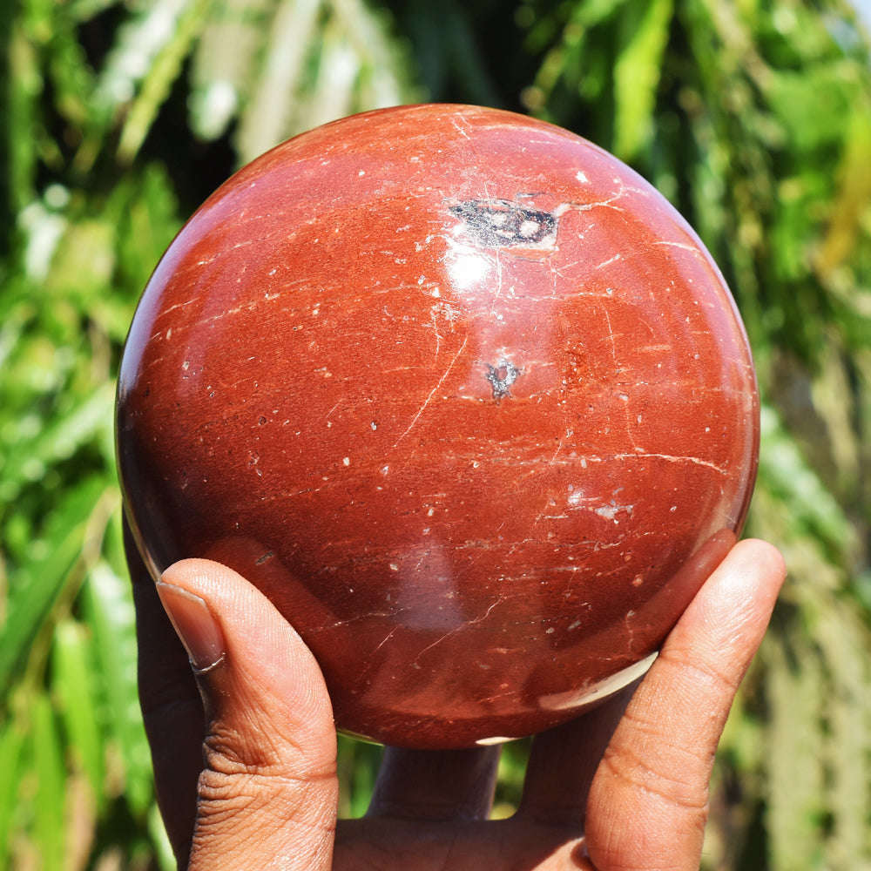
Teleop here, how wide is the red jasper sphere at 444,415 so I can set the jaws in centimeters? Round it.
Answer:
10
How far off is the red jasper sphere at 444,415 from whoever took this picture in centimeters? Round it.
Answer:
25
